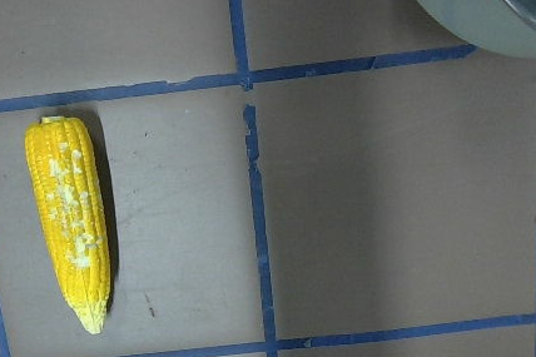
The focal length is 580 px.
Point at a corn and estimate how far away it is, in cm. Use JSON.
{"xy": [59, 152], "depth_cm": 43.2}
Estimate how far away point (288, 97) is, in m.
0.467
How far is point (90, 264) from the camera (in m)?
0.453
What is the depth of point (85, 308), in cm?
47.0
